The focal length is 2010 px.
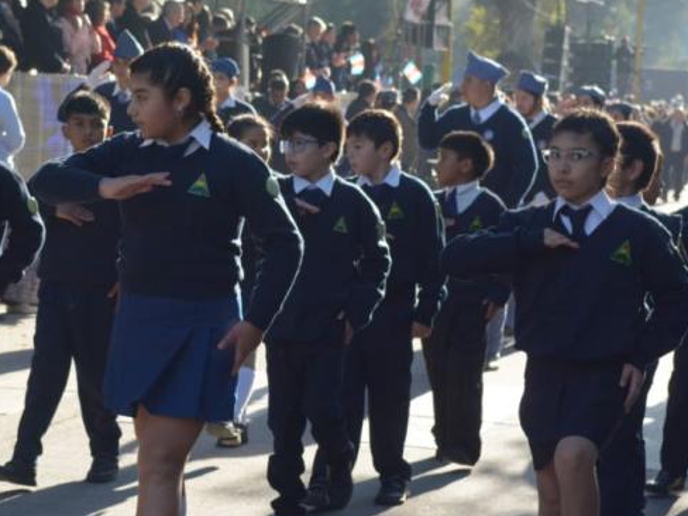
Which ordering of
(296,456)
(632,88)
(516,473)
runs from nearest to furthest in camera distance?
1. (296,456)
2. (516,473)
3. (632,88)

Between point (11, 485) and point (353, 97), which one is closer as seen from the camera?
point (11, 485)

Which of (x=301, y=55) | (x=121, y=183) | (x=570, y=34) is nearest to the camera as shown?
(x=121, y=183)

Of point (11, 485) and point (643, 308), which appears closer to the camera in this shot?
point (643, 308)

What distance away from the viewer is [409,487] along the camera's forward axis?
8467 mm

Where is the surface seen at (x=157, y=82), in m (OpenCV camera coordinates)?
(-0.51, -0.48, 5.53)

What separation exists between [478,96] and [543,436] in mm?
6621

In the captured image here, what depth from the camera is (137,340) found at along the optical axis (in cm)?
567

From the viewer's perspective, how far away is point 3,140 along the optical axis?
12.7 metres

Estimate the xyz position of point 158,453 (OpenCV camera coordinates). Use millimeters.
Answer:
(-518, 546, 5609)

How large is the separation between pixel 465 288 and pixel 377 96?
448 inches

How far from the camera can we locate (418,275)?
27.0ft

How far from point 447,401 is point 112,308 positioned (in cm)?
165

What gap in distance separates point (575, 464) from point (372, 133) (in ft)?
8.40

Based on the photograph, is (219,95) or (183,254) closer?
(183,254)

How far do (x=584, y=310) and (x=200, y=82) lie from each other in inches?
51.6

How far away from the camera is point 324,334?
7447mm

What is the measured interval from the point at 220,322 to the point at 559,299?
3.34 ft

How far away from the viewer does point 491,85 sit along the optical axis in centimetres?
1242

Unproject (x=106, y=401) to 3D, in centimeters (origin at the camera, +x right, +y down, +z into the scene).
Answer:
(-68, 41, 574)

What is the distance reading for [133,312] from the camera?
5.71 meters

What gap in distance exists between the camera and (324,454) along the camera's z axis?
7.81 metres

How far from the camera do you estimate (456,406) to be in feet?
29.3
